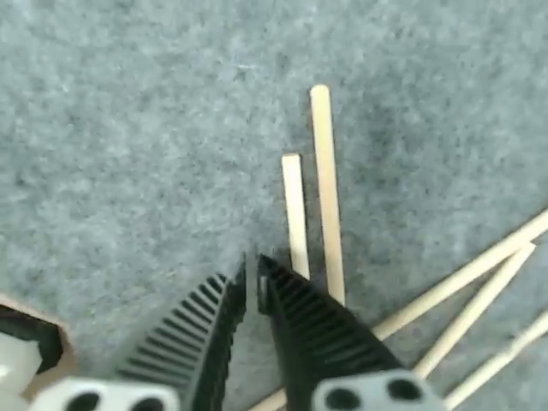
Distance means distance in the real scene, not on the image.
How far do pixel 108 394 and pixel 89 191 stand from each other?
65 millimetres

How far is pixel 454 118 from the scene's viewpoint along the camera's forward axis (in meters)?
0.124

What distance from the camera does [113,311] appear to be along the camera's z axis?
13.2cm

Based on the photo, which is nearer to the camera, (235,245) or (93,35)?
(93,35)

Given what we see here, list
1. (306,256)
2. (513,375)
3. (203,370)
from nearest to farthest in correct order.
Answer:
(203,370) → (306,256) → (513,375)

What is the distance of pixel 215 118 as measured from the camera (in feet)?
0.371

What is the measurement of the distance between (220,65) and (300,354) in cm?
7.8

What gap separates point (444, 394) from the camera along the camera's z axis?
0.569ft

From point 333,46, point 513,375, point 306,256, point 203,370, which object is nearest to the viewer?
point 203,370

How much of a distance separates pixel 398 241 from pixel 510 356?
0.262ft

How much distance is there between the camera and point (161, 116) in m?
0.111

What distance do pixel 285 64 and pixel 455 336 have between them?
0.404 feet

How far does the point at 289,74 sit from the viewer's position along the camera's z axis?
0.365 ft

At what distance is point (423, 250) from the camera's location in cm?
14.1

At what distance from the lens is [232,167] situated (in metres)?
0.119

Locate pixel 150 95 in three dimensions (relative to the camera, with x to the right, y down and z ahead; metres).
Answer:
(-0.034, -0.031, 0.108)

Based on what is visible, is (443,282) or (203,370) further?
(443,282)

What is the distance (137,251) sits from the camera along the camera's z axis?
0.125m

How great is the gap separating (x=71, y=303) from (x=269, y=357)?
74mm

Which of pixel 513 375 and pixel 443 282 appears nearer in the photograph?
pixel 443 282

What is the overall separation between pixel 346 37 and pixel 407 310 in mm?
99

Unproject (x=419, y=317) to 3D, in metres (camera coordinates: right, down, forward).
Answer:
(0.058, 0.044, 0.154)

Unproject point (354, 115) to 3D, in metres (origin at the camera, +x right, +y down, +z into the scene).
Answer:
(0.025, -0.028, 0.118)
